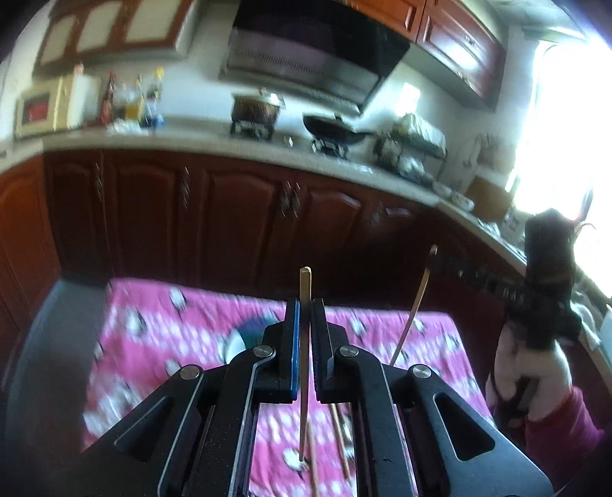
(1) I'm wondering how far the spot at pixel x=348, y=111 is from the spot at pixel x=109, y=224.
(1) 143.7 cm
(2) 253.6 cm
Solution: (1)
(2) how far away is the spot at pixel x=262, y=62 from the camera in this shot
(1) 94.3 cm
(2) 168.3 cm
Solution: (1)
(3) Depth estimate for the spot at pixel x=199, y=345, please.
(1) 212.1 cm
(2) 38.2 cm
(3) 119.8 cm
(4) 67.7 cm
Solution: (2)
(4) i need the depth for the spot at pixel x=458, y=227
(1) 98.6 cm
(2) 45.4 cm
Solution: (1)
